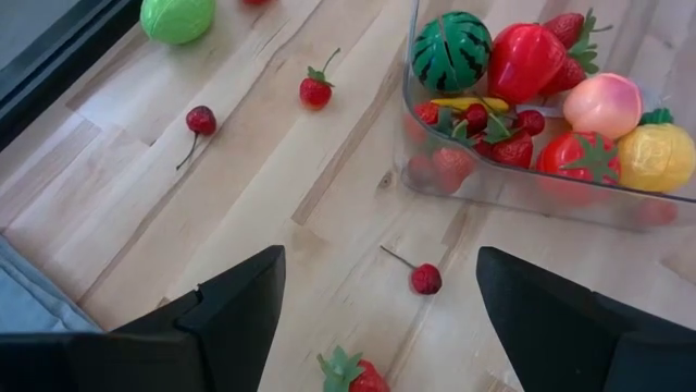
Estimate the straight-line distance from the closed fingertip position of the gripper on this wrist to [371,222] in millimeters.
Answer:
166

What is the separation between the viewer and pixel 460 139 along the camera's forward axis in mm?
272

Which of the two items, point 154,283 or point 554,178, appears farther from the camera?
point 154,283

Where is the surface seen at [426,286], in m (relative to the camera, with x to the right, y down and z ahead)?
(0.053, 0.062, 0.248)

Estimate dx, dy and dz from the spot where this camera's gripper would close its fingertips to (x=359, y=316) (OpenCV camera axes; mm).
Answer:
(-4, 65, 144)

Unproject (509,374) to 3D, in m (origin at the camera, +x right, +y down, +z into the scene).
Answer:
(0.111, 0.122, 0.245)

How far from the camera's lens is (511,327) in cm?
8.8

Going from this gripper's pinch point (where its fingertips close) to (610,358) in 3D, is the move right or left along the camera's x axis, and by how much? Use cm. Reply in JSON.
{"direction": "right", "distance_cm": 3.4}

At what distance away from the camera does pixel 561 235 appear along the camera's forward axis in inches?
10.89

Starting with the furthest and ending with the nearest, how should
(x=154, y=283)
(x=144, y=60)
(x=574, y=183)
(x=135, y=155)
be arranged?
(x=144, y=60) > (x=135, y=155) > (x=154, y=283) > (x=574, y=183)

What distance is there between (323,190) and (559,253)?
19.1cm

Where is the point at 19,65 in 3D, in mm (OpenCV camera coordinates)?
(-275, -110, 289)

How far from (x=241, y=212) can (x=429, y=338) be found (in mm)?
168

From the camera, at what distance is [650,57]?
1.098ft

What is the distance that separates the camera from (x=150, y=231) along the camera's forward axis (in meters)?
0.267

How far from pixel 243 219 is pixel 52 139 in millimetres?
175

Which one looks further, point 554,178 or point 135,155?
point 135,155

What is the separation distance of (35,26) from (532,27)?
16.70 inches

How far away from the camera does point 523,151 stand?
0.271 metres

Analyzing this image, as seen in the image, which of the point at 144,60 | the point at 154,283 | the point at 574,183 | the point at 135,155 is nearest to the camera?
the point at 574,183

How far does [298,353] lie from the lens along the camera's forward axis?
245mm

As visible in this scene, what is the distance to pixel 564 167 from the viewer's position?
0.244 m

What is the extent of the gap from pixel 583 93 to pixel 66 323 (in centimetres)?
41.4

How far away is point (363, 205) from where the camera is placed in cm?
27.9

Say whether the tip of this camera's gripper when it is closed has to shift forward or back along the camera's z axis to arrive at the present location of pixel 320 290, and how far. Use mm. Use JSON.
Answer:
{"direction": "forward", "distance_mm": 149}

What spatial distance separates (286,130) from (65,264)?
19.3cm
